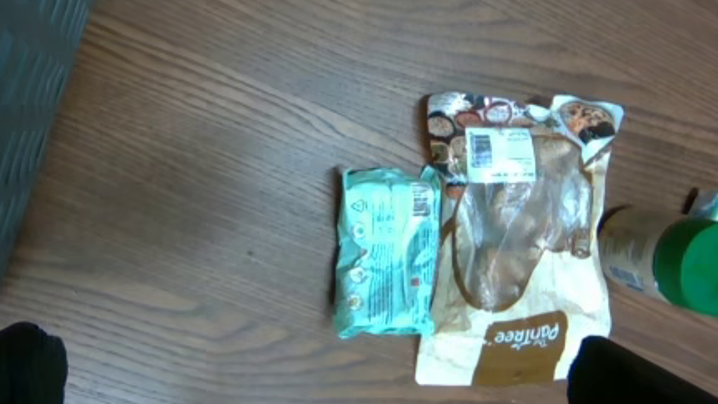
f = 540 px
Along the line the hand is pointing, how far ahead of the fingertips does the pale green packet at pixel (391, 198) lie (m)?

0.262 m

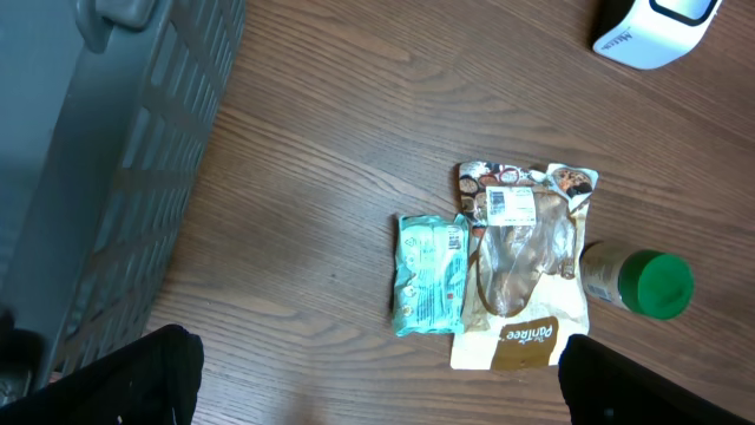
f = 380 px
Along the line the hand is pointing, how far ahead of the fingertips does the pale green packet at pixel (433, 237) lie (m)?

0.262 m

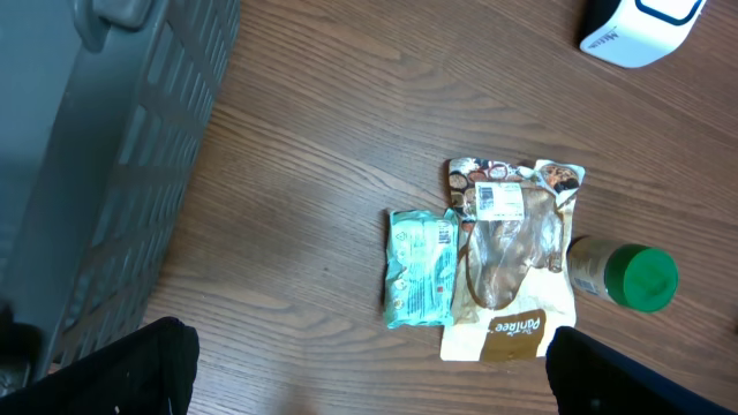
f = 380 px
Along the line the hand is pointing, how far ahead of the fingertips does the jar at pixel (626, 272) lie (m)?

0.228 m

